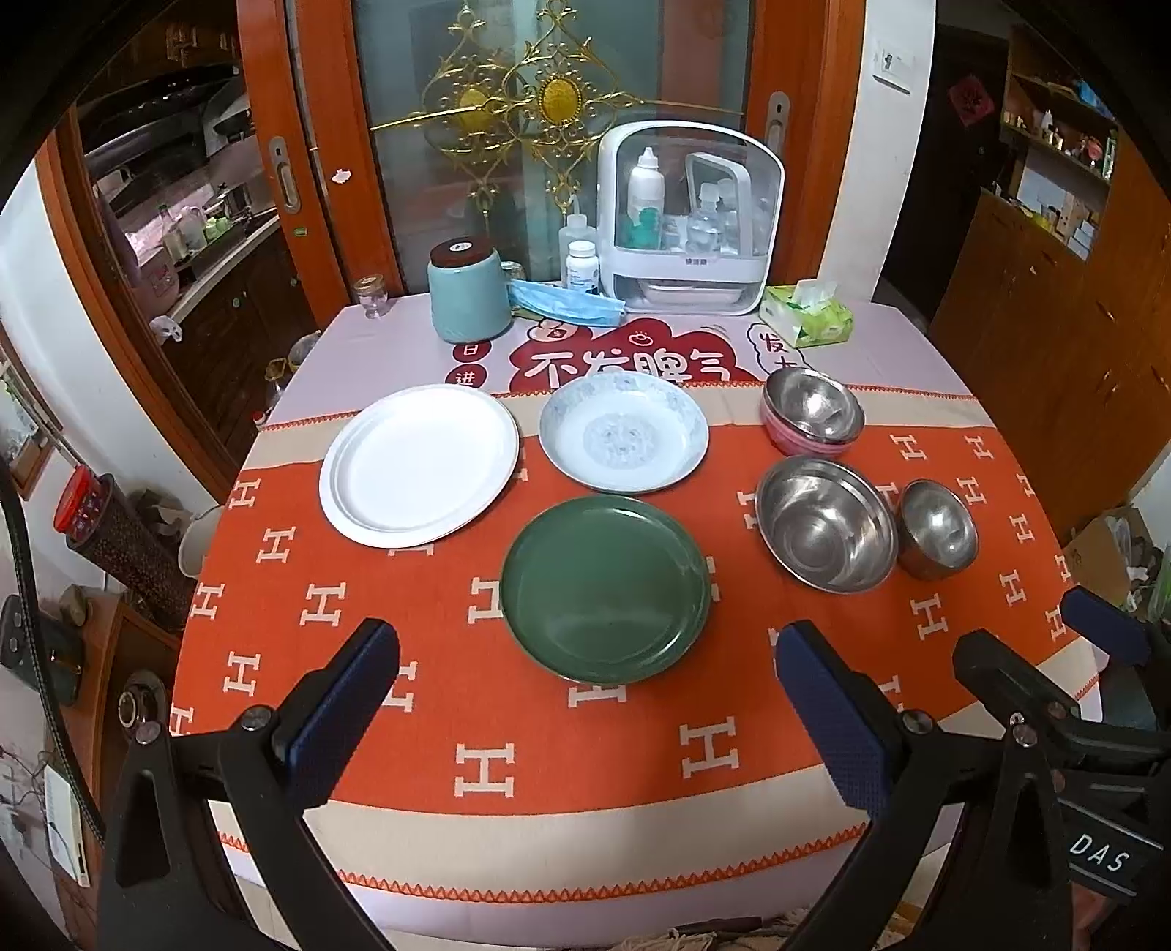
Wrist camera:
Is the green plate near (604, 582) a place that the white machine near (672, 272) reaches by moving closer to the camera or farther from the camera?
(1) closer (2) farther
1

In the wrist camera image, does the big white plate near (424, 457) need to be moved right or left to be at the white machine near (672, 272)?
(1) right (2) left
1

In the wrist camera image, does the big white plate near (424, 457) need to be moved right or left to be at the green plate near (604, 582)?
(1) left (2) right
2

